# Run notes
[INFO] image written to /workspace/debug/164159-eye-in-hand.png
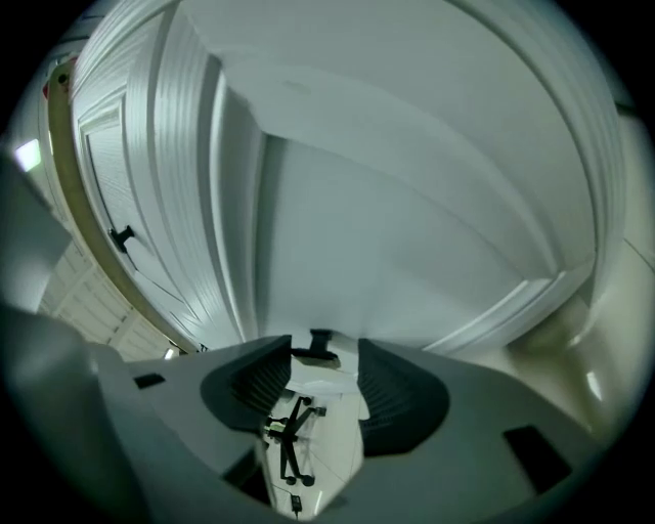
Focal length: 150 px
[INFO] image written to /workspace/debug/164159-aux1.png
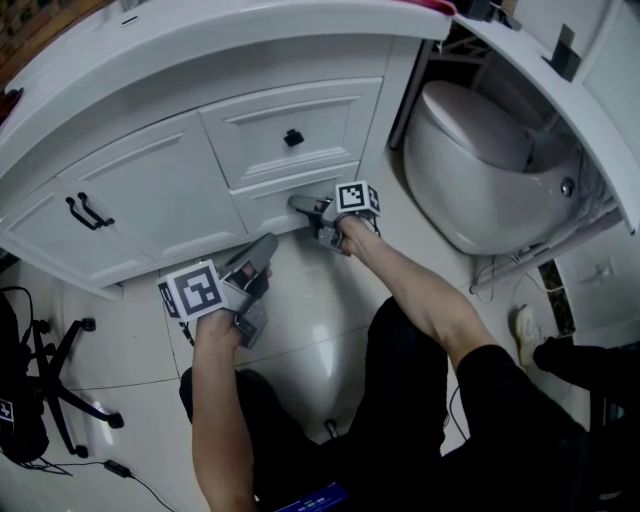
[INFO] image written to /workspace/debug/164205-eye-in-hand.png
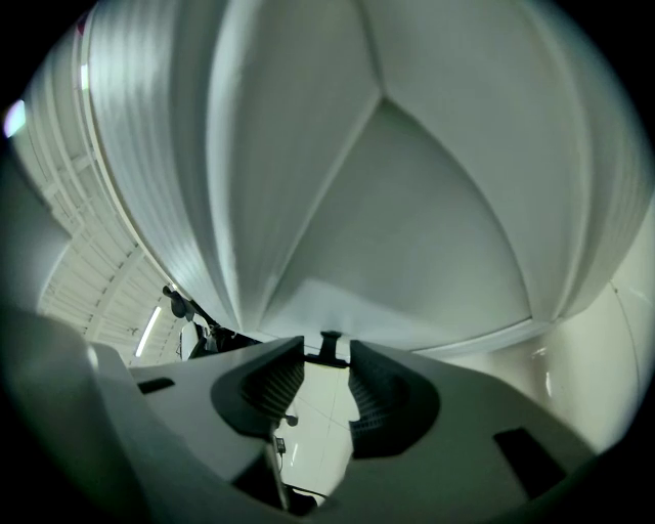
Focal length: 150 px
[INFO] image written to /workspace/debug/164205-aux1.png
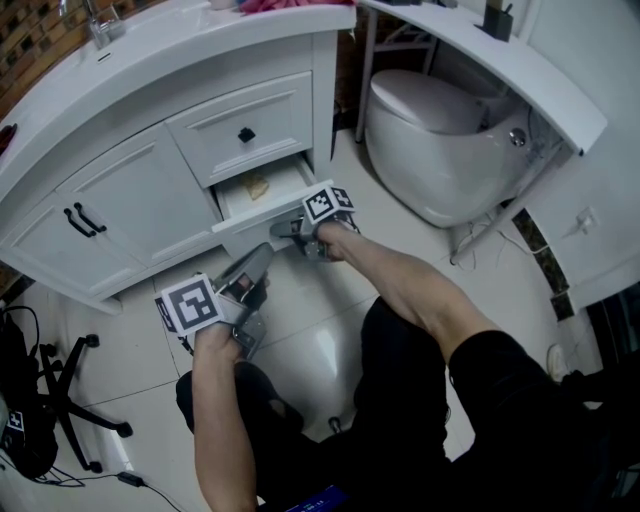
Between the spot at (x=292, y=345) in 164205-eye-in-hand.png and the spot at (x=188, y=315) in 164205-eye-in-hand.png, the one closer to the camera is the spot at (x=292, y=345) in 164205-eye-in-hand.png.
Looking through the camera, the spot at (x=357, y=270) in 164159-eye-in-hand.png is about 7.9 cm away.
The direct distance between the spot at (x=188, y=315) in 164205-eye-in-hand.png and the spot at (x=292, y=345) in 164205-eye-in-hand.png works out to 139.3 cm.
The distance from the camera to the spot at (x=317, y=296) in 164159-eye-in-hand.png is 8.9 cm.
